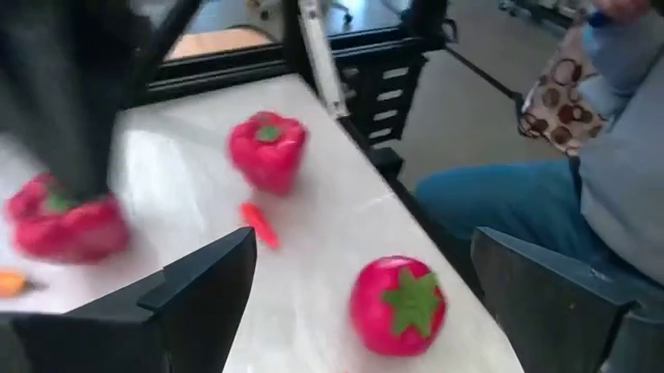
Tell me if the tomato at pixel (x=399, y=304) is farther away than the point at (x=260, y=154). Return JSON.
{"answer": false}
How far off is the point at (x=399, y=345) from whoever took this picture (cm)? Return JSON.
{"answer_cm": 20.5}
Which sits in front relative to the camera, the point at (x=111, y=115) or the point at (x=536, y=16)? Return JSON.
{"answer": "point at (x=111, y=115)"}
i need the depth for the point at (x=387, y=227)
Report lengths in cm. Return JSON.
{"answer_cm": 32.2}
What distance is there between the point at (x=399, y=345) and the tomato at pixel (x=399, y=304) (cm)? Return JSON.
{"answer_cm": 2.6}
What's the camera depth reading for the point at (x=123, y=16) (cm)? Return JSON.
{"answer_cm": 12.9}
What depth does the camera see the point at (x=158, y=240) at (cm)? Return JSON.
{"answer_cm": 29.2}
